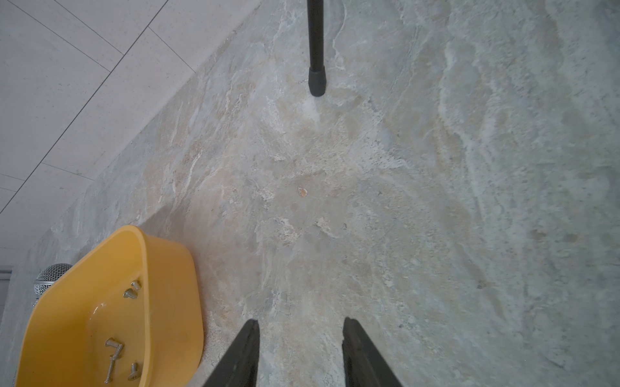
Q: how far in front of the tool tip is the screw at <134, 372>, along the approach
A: About 8.0 centimeters.
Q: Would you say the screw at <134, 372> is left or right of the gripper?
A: Left.
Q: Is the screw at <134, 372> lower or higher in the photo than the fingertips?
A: Lower.
